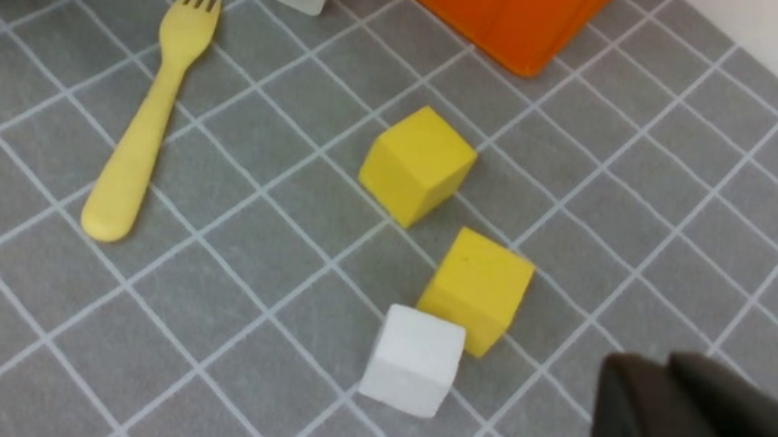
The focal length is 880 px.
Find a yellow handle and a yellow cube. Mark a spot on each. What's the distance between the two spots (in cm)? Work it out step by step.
Yellow handle: pixel (115, 201), depth ~ 39.1 cm
Yellow cube: pixel (418, 163), depth ~ 40.0 cm
Offset across the image ~ 13.7 cm
Depth offset = 40.0 - 39.1 = 0.9 cm
Straight-line distance = sqrt(offset across the image**2 + depth offset**2) = sqrt(13.7**2 + 0.9**2) = 13.7 cm
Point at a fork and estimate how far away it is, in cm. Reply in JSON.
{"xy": [189, 25], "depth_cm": 45.2}
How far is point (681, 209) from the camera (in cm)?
46.7
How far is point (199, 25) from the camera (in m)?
0.453
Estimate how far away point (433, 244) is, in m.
0.422
